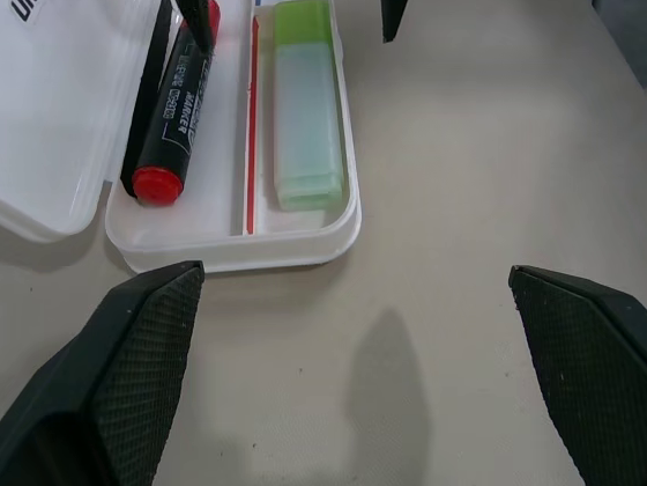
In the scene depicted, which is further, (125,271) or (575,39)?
(575,39)

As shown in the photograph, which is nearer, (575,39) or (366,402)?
(366,402)

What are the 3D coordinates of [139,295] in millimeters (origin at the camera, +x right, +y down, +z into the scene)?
(-31, 9, 76)

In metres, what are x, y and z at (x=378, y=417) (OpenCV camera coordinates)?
(0.016, 0.052, 0.135)

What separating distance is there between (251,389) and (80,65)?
138mm

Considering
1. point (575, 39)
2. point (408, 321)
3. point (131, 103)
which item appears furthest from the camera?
point (575, 39)

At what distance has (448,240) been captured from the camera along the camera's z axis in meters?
0.165

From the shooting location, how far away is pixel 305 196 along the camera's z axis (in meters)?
0.163

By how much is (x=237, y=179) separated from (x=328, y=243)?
5.0 centimetres

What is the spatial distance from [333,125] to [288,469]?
12.1cm

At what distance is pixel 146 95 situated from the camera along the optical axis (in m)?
0.189

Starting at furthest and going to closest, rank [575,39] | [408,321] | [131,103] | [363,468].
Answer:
[575,39]
[131,103]
[408,321]
[363,468]

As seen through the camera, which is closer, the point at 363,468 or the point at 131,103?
the point at 363,468

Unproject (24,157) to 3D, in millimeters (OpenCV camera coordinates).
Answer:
(-91, -26, 139)

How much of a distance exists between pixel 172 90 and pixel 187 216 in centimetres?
5.3

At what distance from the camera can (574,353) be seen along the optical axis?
7.8cm

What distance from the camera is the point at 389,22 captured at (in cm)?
15.9

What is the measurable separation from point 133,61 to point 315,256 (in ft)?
0.402

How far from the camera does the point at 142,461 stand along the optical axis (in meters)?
0.070

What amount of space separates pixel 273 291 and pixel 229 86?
0.330 ft

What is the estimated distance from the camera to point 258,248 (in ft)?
0.483

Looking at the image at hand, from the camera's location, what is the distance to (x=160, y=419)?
7.7 cm

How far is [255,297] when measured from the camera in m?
0.159
